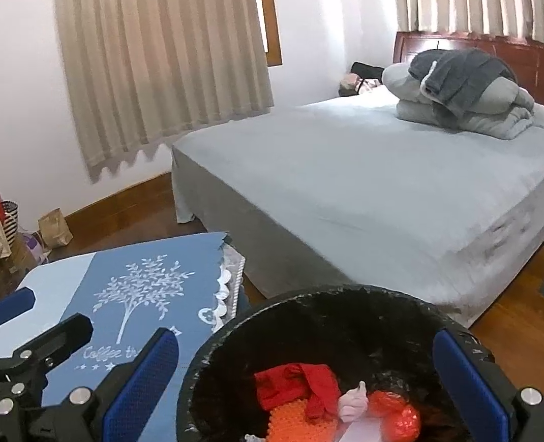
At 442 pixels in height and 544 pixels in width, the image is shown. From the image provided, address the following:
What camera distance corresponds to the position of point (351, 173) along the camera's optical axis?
0.897 meters

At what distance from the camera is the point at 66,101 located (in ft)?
5.662

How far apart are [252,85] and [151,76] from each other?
0.791 m

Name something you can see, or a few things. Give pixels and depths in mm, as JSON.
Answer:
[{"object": "small pale scrap", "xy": [354, 401], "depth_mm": 347}, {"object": "bin", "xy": [356, 291], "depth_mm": 389}, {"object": "paper bags", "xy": [56, 228], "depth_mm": 1865}, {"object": "crumpled red bag", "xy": [399, 421], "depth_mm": 289}, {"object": "red cloth", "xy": [295, 383], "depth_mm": 386}]

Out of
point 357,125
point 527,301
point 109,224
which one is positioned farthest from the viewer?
point 109,224

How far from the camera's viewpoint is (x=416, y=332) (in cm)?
34.2

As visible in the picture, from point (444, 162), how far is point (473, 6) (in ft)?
5.735

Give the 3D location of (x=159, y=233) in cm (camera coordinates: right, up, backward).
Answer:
(-69.1, -6.6, -182.2)

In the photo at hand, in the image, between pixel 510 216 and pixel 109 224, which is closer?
pixel 510 216

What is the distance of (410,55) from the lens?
2.228 m

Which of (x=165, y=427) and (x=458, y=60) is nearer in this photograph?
(x=165, y=427)

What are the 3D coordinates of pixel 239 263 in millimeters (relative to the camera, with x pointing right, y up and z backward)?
(-66, -86, -623)

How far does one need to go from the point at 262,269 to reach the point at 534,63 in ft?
6.953

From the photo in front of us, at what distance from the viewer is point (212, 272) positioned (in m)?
0.523

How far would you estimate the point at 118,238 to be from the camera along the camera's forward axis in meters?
1.891

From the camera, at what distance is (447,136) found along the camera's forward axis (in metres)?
1.133

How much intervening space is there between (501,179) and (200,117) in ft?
6.642

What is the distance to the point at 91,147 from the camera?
1899 millimetres
